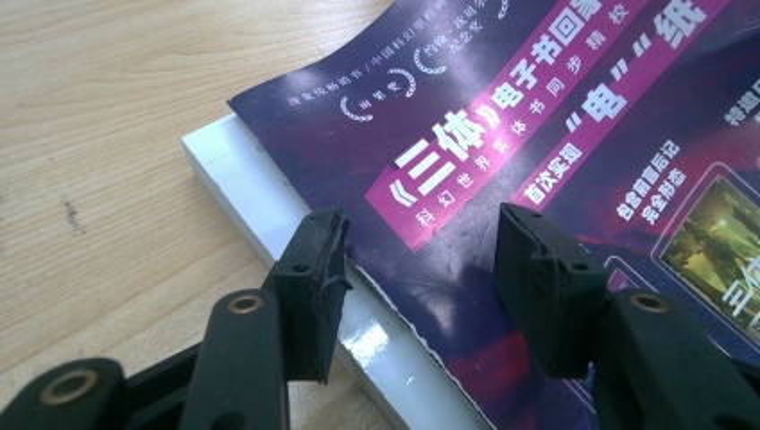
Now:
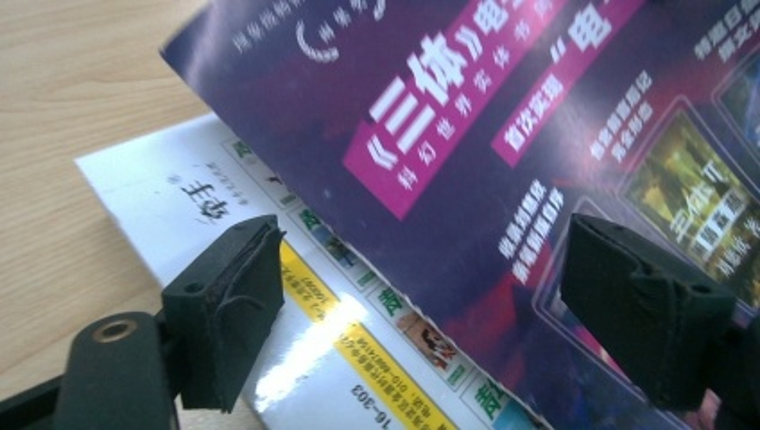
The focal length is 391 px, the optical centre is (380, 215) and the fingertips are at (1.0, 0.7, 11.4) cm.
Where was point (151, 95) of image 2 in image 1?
[226, 66]
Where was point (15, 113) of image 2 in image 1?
[109, 83]
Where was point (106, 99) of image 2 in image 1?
[187, 70]
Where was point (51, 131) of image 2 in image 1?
[141, 99]
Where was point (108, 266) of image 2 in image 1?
[198, 219]
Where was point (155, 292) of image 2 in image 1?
[240, 245]
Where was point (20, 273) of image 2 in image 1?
[127, 222]
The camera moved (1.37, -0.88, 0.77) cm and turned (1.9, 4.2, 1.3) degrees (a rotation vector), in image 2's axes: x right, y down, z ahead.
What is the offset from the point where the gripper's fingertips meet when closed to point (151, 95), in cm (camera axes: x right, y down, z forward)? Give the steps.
Same point in image 1: (226, 66)
Lens distortion: small
Without the rotation = (226, 66) rotated by (-1.9, -4.2, -1.3) degrees = (191, 80)
Disparity in x = 191 - 151 = 40 px
Pixels from centre = 191 - 380 = -189 px
Depth = (focal length · move right - pixels from centre · move ahead) / disparity = (391 · 1.37 - (-189) · 0.77) / 40 = (535.67 - (-145.53)) / 40 = 681.2 / 40 = 17.0 cm
Right of the camera = (x - centre x) · depth / focal length = (151 - 380) · 17.0 / 391 = -10.0 cm
Down from the camera = (y - centre y) · depth / focal length = (95 - 215) · 17.0 / 391 = -5.2 cm
Offset = (right, down, depth) - fingertips = (-10.0, -5.2, 17.0) - (1.0, 0.7, 11.4) = (-11.0, -5.9, 5.6) cm
Between the fingers? no
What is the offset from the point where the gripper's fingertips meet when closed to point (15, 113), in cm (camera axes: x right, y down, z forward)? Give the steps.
Same point in image 1: (109, 83)
Lens distortion: small
Without the rotation = (109, 83) rotated by (-1.9, -4.2, -1.3) degrees = (64, 97)
Disparity in x = 64 - 15 = 49 px
Pixels from centre = 64 - 380 = -316 px
Depth = (focal length · move right - pixels from centre · move ahead) / disparity = (391 · 1.37 - (-316) · 0.77) / 49 = (535.67 - (-243.32)) / 49 = 778.99 / 49 = 15.9 cm
Right of the camera ≈ -15.0 cm
Down from the camera ≈ -4.2 cm
Offset = (right, down, depth) - fingertips = (-15.0, -4.2, 15.9) - (1.0, 0.7, 11.4) = (-16.0, -4.9, 4.5) cm
Between the fingers? no
